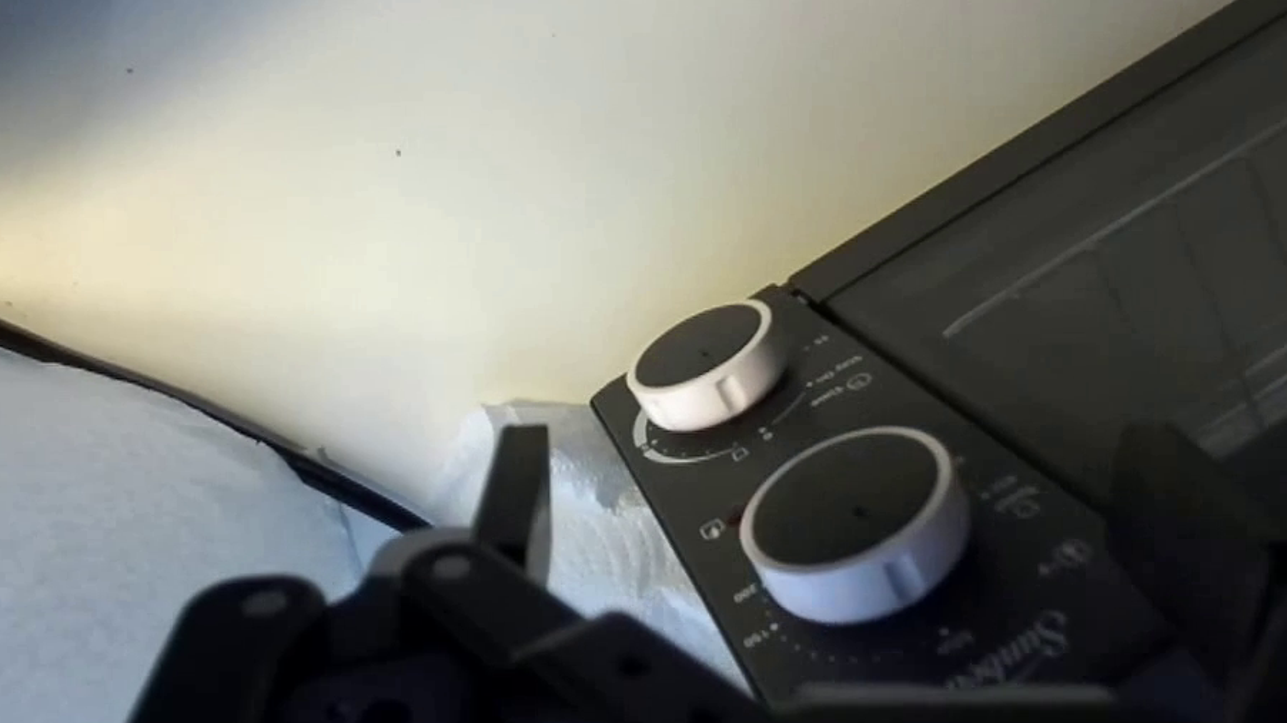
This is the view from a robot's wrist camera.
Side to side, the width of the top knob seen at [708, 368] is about 3.8 centimeters.
